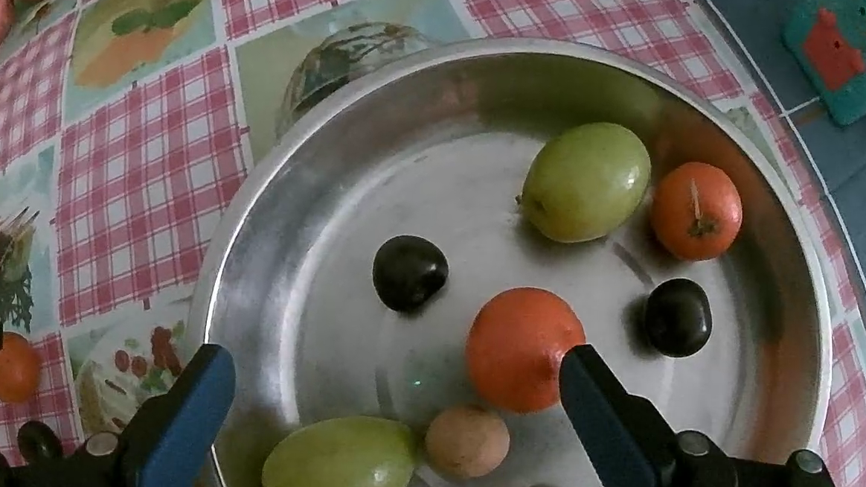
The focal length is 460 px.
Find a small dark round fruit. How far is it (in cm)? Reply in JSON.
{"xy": [410, 267], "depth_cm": 15.5}
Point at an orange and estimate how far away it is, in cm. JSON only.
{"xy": [521, 334], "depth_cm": 12.9}
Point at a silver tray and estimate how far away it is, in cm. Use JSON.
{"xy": [426, 147], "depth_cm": 18.2}
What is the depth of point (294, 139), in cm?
16.1
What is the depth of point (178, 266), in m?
0.189
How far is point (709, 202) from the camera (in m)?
0.133
